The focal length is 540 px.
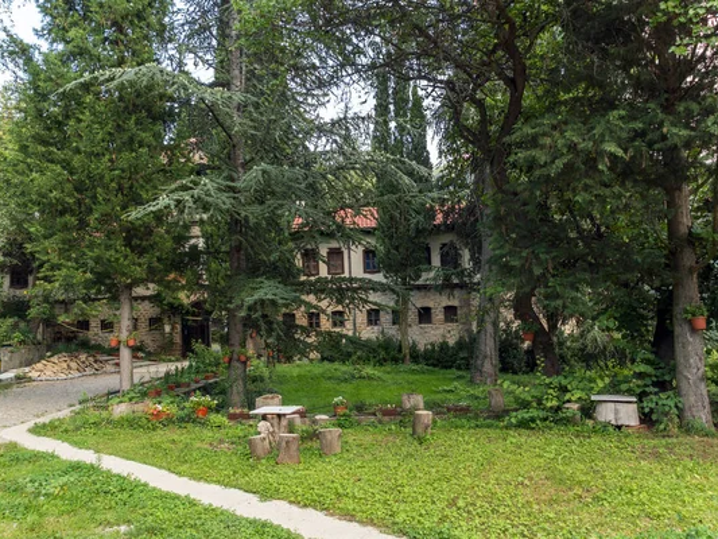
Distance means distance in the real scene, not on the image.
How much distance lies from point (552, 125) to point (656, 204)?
1.76 metres

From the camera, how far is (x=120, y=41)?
39.1ft

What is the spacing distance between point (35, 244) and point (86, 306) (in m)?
8.57

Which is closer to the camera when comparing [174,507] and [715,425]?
[174,507]

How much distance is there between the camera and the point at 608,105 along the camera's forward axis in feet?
26.8

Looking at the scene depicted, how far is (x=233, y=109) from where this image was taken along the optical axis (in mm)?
11089

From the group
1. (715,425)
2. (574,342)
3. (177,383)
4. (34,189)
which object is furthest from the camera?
(574,342)

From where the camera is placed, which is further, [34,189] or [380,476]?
[34,189]

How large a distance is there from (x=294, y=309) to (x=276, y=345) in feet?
3.73

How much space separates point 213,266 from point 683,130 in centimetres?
961

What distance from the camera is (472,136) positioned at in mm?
10713

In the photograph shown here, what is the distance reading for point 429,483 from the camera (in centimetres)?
595

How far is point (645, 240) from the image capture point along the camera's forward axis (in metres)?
8.97

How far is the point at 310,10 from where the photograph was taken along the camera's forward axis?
9.26m

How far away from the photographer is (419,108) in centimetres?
1522

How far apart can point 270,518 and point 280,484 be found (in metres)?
0.95

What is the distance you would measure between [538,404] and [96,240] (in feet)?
30.2

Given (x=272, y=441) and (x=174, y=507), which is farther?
(x=272, y=441)

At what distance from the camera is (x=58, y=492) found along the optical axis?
598 cm

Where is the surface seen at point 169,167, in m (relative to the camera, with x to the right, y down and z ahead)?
(-4.16, -2.22, 11.79)

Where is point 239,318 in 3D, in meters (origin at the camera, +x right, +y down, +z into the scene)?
(-2.49, 1.02, 11.19)

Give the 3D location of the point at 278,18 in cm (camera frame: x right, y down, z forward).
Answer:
(-140, -434, 934)

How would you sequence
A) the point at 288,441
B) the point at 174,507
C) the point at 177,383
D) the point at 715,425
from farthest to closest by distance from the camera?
the point at 177,383 > the point at 715,425 > the point at 288,441 > the point at 174,507
